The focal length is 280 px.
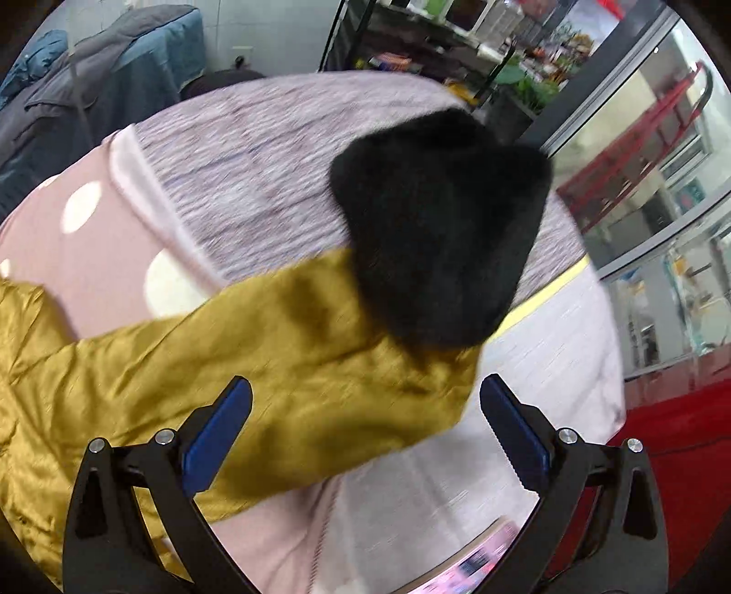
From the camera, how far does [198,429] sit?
2.72 inches

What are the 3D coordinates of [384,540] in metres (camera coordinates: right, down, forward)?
(0.013, 0.159, 0.135)

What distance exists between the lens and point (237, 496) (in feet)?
0.424

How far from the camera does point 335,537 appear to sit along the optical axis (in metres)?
0.131

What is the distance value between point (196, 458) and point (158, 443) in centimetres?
1.3

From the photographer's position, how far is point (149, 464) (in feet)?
0.162

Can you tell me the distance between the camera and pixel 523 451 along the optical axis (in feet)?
0.234

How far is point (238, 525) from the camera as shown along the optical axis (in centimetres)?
12.1

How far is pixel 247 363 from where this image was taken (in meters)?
0.161

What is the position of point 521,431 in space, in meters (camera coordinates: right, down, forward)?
(0.052, 0.044, 0.075)

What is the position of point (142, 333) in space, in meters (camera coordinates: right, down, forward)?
(-0.148, 0.023, 0.145)

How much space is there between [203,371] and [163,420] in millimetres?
47

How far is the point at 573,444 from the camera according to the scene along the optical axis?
0.195 feet

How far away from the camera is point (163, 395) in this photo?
13.8 cm
